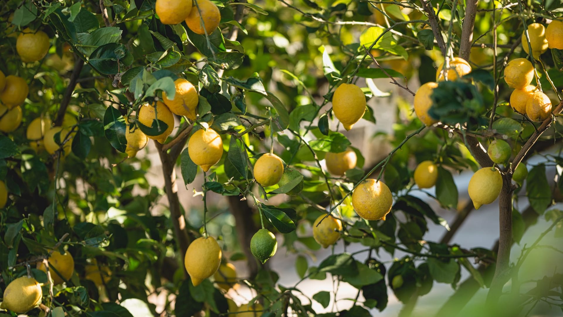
The width of the yellow lemon at x=202, y=259 is 6 centimeters.
Judging from the image, the yellow lemon at x=202, y=259 is about 9 centimeters long.
The range from the camera to the yellow lemon at x=202, y=259 is 113 centimeters.
